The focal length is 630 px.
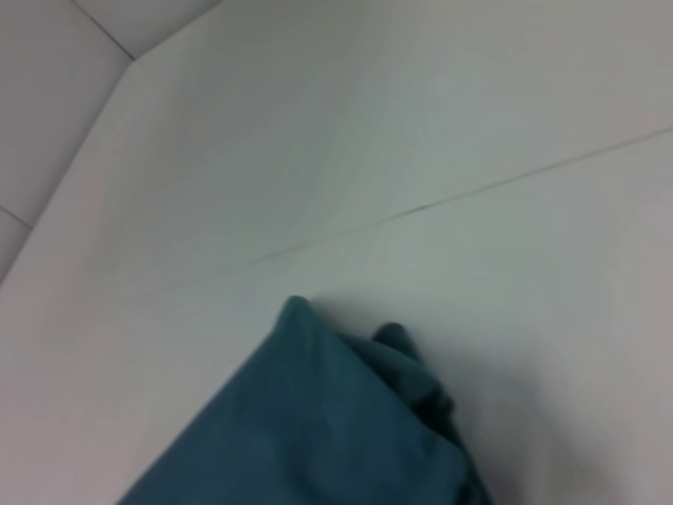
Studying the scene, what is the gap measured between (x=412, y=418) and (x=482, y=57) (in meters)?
0.295

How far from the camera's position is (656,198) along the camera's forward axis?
32.2 centimetres

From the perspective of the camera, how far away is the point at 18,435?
23.85 inches

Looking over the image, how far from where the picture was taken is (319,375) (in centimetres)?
38.6

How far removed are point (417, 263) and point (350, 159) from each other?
0.153 m

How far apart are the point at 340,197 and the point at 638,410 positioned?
11.19 inches

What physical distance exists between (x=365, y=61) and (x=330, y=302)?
279 millimetres

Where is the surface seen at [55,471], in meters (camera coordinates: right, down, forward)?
(-0.234, 0.176, 0.524)

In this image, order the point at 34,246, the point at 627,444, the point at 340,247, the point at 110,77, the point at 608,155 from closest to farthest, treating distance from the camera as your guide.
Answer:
the point at 627,444, the point at 608,155, the point at 340,247, the point at 34,246, the point at 110,77

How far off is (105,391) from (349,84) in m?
0.350

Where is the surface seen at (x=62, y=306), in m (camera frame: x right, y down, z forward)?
(-0.313, 0.057, 0.720)

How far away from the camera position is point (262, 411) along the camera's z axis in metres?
0.399

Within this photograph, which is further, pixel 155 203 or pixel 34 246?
pixel 34 246

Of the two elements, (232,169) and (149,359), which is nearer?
(149,359)

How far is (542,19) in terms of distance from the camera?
470 mm

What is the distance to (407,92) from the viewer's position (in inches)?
20.74

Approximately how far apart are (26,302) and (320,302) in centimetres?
52.3

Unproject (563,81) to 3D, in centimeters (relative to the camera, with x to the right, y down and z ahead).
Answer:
(14.3, -11.2, 41.6)

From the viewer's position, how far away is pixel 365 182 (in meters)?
0.488

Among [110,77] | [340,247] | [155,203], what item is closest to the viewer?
[340,247]

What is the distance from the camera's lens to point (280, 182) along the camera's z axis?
1.879 feet

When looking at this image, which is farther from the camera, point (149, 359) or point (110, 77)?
point (110, 77)

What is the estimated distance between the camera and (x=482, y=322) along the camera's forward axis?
1.122ft
